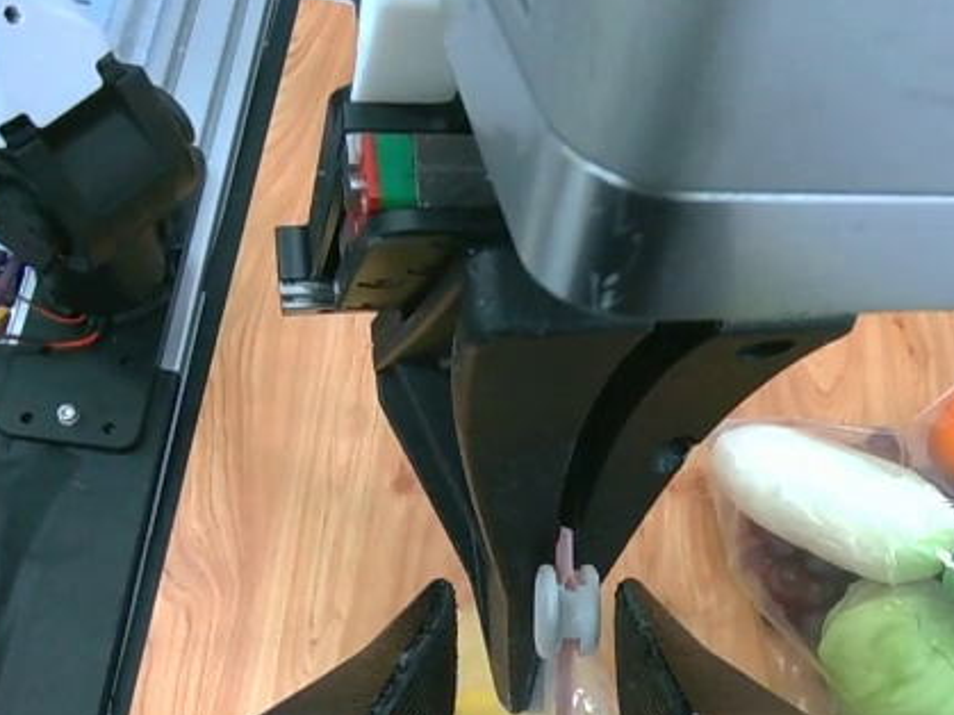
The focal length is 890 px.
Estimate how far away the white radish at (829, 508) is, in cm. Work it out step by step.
Physical size ≈ 5.5 cm
Edges: (809, 552), (856, 451)
Apparent size = √((856 − 809)² + (552 − 451)²) = 111 px
Depth = focal length × physical size ÷ apparent size = 890 × 5.5 ÷ 111 = 44.1 cm
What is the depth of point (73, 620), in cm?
42.6
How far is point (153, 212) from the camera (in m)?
0.400
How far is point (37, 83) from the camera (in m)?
0.340
